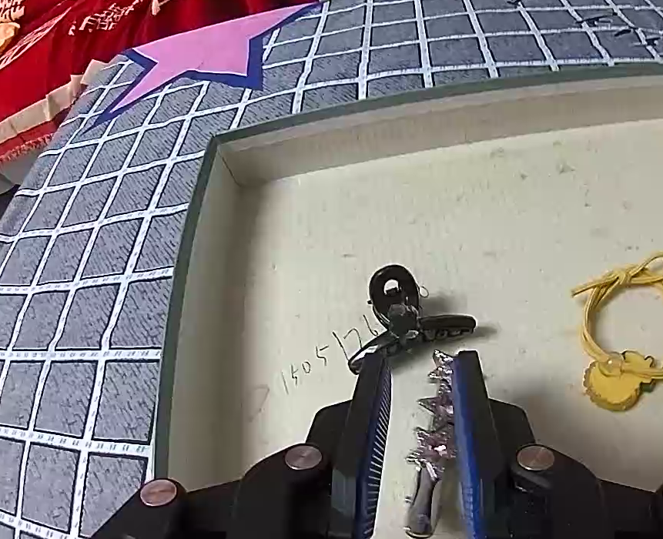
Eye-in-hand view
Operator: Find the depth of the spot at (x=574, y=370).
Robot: 0.141 meters.
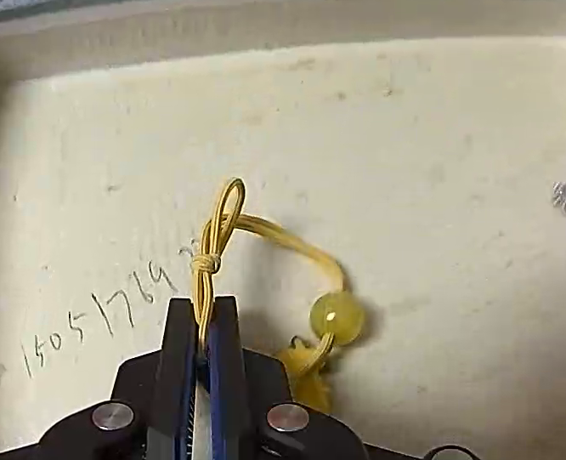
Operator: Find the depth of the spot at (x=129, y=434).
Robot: 0.076 meters.
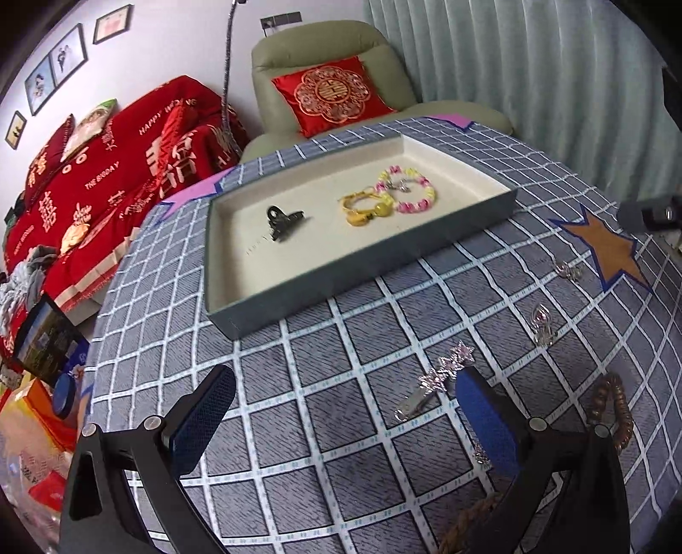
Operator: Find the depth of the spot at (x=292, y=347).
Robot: 0.173 meters.
